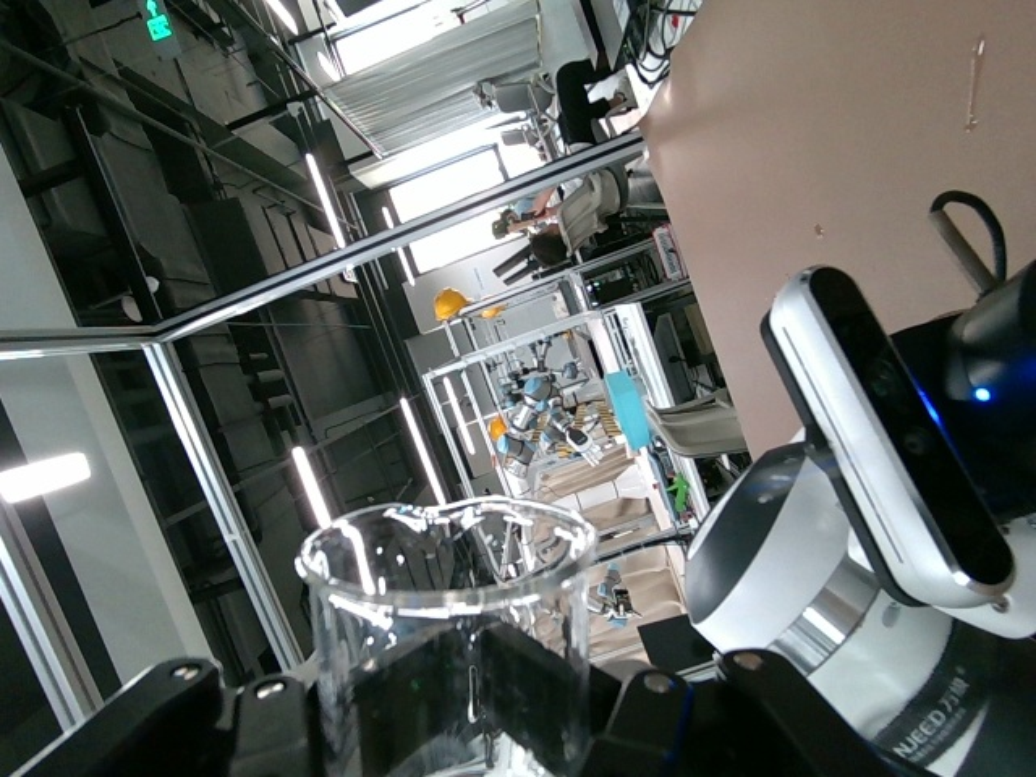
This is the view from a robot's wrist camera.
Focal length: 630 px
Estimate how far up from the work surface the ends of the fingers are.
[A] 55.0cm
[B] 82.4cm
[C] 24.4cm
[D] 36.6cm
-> [D]
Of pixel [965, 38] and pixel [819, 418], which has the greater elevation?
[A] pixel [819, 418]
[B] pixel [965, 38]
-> [A]
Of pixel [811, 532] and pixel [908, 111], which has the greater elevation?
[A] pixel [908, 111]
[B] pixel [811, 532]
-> [B]
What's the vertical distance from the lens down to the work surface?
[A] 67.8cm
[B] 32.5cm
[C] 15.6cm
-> [B]
